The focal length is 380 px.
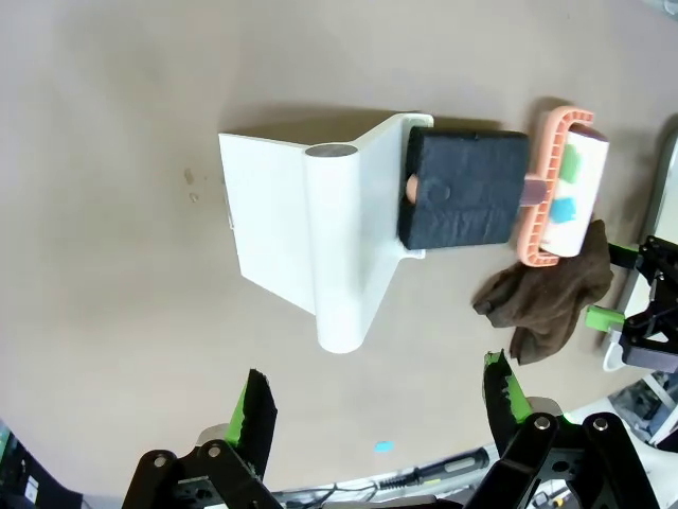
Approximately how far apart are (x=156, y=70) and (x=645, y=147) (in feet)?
1.457

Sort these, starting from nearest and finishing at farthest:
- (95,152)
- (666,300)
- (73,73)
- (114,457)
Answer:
(73,73) < (95,152) < (666,300) < (114,457)

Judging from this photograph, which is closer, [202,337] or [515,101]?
[515,101]

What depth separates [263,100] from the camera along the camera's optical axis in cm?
21.5

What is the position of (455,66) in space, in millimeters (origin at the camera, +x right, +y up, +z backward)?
(74, 141, -227)

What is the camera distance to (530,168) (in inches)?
11.04

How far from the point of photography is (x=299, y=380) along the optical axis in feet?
1.137

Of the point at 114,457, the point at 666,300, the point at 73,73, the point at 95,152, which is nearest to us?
the point at 73,73

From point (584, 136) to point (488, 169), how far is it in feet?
0.304

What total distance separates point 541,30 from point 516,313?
245 millimetres

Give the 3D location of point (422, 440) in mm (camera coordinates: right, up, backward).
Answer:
(99, -218, -463)

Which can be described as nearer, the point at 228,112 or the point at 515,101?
the point at 228,112

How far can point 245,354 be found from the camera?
0.316m

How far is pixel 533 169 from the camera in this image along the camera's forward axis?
0.281 meters

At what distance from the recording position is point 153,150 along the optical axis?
21.3cm

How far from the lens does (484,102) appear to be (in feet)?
0.805

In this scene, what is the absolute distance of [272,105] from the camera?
0.218 m

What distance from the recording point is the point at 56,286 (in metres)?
0.239

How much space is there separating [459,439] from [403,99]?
449 mm

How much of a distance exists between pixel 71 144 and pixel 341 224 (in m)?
0.189

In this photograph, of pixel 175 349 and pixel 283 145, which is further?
pixel 175 349

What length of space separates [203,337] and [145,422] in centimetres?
14.0

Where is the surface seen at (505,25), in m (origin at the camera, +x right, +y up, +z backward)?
(0.113, 0.176, -0.216)
